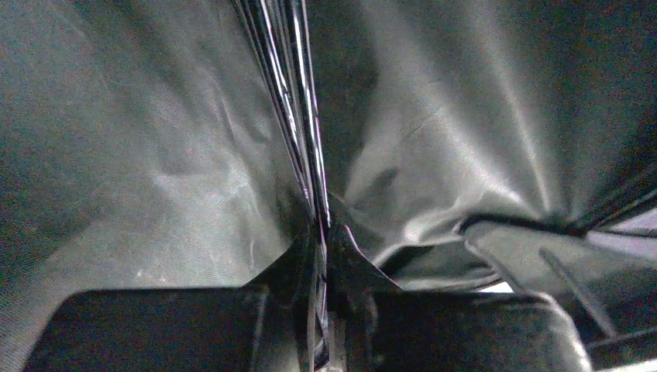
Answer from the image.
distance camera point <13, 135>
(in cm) 10.8 centimeters
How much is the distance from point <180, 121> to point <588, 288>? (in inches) 8.3 inches
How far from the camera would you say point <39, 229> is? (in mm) 117 millimeters
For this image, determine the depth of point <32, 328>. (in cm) 11.7 centimeters
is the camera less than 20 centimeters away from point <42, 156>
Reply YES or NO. YES
